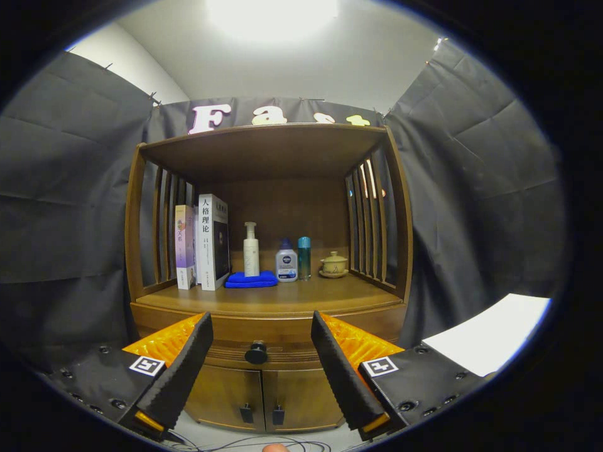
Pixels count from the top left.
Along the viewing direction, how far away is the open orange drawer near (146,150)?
I don't see an open orange drawer.
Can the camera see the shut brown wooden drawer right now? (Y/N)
Y
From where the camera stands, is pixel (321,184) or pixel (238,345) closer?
Pretty sure it's pixel (238,345).
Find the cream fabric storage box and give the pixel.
The camera can't see the cream fabric storage box from here.
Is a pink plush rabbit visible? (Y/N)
N
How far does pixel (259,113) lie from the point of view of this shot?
Close to 37.5 in.
